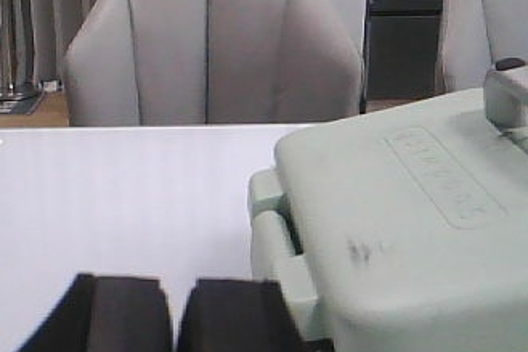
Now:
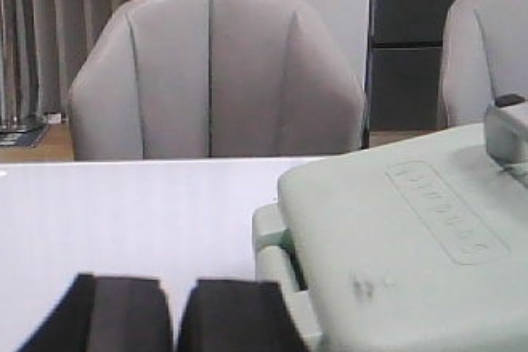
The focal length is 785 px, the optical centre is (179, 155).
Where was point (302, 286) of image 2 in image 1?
[298, 251]
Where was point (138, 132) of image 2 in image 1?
[135, 99]
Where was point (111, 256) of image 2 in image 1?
[107, 221]
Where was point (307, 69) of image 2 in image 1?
[305, 36]
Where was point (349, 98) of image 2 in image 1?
[346, 65]
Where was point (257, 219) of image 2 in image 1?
[254, 184]
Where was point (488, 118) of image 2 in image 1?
[488, 82]
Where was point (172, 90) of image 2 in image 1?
[169, 57]
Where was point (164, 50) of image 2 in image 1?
[161, 16]
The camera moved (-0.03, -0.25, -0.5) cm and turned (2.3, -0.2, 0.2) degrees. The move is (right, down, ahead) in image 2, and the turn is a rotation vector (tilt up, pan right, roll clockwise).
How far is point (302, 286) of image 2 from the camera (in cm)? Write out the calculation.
In image 1: (298, 251)
Lens distortion: small
Corrected for the turn = (298, 251) rotated by (-2.3, 0.2, -0.2) degrees = (302, 283)
Parallax in y = 283 − 286 = -3 px, too small to triangulate
Depth by eye ≈ 44.2 cm
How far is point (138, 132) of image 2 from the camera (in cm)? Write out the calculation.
In image 1: (135, 99)
Lens distortion: small
Corrected for the turn = (135, 99) rotated by (-2.3, 0.2, -0.2) degrees = (138, 131)
Parallax in y = 131 − 132 = -1 px, too small to triangulate
Depth by eye ≈ 137.6 cm
